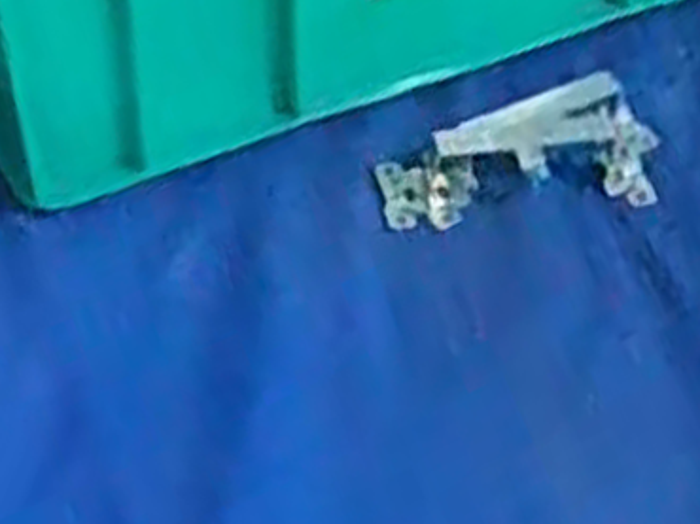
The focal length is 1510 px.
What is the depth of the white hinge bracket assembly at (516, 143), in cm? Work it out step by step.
Edges: (373, 171), (657, 137)
Physical span ≈ 11.2 cm
Apparent span = √((657 − 373)² + (171 − 137)²) = 286 px
Distance from the camera = focal length × physical span / apparent span = 1510 × 11.2 / 286 = 59.1 cm
